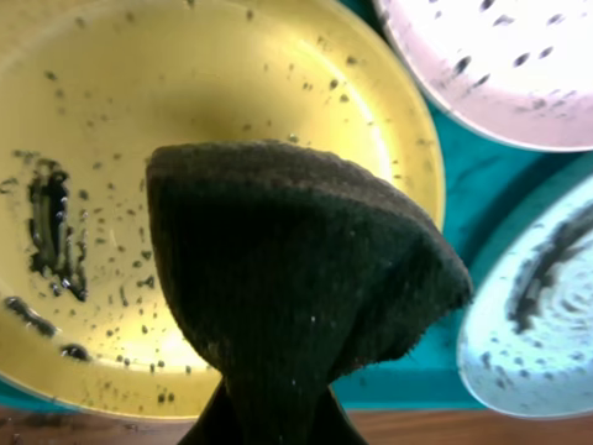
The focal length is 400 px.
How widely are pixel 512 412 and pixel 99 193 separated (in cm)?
25.0

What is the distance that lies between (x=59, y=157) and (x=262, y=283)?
10.2 centimetres

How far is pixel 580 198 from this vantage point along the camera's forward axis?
7.01 inches

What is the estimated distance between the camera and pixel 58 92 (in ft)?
0.389

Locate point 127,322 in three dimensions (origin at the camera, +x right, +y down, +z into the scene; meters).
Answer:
(-0.074, 0.044, 0.172)

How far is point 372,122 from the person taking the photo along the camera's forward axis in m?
0.139

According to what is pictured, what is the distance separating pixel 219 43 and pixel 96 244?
0.086 meters

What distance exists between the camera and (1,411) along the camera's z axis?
7.63 inches

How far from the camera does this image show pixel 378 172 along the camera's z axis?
0.151 m

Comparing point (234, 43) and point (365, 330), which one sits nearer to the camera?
point (365, 330)

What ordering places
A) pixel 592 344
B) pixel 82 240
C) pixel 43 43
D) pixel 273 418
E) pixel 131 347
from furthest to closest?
pixel 592 344 → pixel 131 347 → pixel 82 240 → pixel 43 43 → pixel 273 418

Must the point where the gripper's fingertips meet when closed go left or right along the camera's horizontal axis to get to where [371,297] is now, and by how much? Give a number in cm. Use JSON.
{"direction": "right", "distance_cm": 2.0}

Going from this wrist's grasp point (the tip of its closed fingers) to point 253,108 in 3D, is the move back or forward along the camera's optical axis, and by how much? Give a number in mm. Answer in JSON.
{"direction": "forward", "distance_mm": 38}

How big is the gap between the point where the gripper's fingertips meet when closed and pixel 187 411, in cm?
11.8

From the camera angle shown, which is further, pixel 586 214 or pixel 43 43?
pixel 586 214

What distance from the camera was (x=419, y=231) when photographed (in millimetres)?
71

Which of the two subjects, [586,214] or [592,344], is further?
[592,344]

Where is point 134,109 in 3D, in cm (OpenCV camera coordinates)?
(-5.2, -3.6, 12.6)

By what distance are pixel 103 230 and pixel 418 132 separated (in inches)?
4.60

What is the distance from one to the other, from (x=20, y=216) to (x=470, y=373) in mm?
225

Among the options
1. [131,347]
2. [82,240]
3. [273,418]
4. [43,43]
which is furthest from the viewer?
[131,347]

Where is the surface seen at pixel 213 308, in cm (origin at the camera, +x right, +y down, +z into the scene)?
(-1.4, 1.4, 6.5)

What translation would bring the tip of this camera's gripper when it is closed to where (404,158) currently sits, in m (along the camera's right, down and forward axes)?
(0.045, -0.057, 0.050)

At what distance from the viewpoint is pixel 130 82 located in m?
0.121

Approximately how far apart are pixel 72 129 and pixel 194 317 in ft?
0.305

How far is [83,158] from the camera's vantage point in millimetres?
131

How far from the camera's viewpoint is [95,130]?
0.127 m
